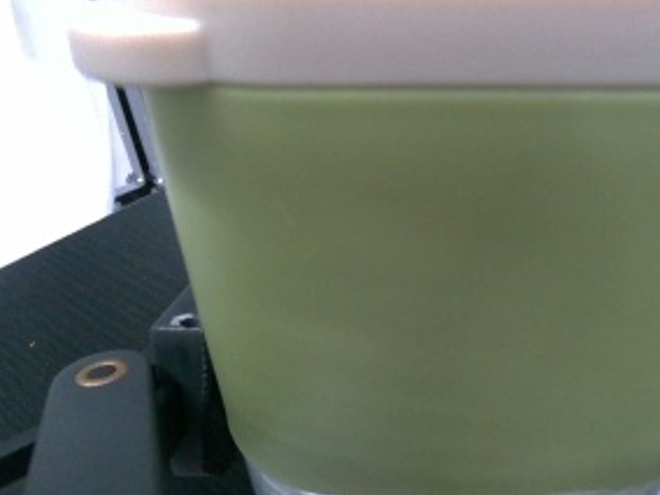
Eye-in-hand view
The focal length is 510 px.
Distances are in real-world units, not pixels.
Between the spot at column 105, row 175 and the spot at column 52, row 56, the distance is 0.36m.
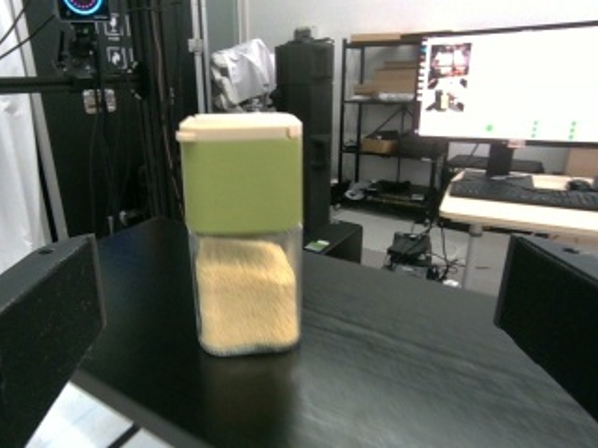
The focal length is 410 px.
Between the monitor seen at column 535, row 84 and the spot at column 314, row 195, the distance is 1.36m.
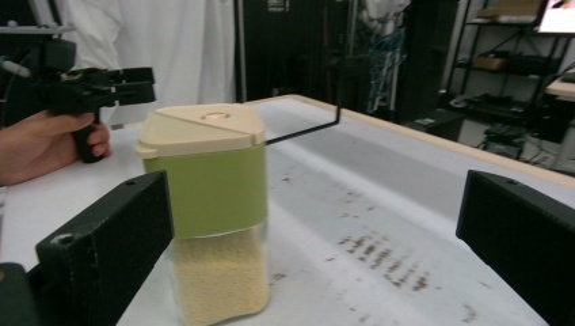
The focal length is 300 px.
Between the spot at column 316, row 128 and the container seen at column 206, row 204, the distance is 0.38m.
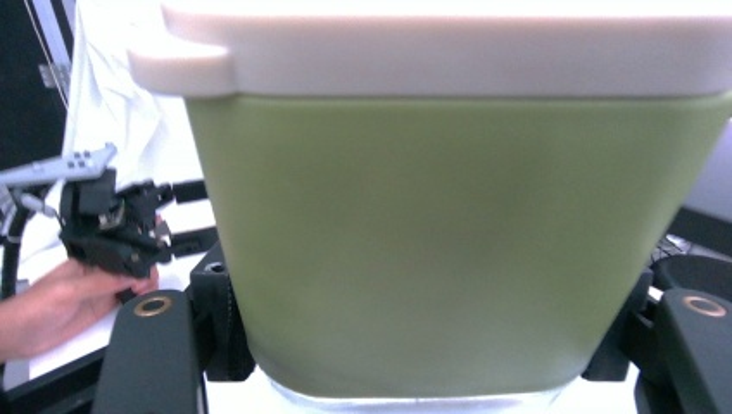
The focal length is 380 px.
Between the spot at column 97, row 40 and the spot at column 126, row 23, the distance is 0.12m.
